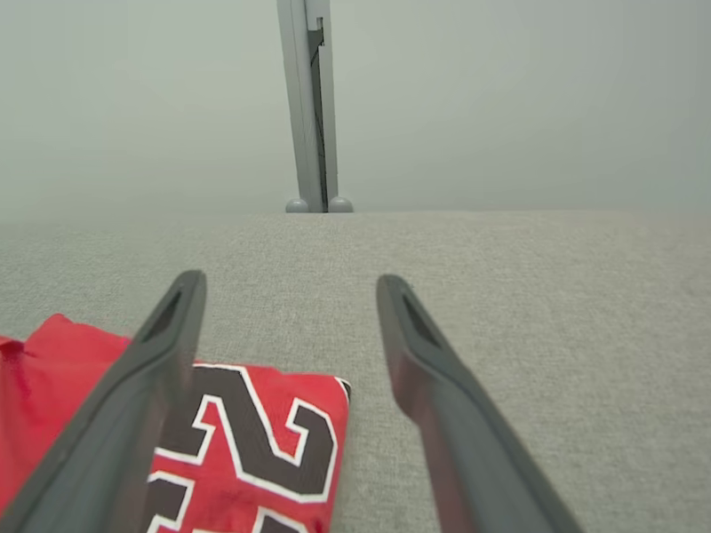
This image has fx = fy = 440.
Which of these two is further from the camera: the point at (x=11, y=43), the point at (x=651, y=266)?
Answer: the point at (x=11, y=43)
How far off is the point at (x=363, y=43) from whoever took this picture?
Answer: ~57 centimetres
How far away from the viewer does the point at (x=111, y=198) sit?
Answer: ~72 centimetres
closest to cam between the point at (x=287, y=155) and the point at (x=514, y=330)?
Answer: the point at (x=514, y=330)
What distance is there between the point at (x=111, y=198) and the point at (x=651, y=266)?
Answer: ~76 centimetres
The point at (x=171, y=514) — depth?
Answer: ~15 centimetres
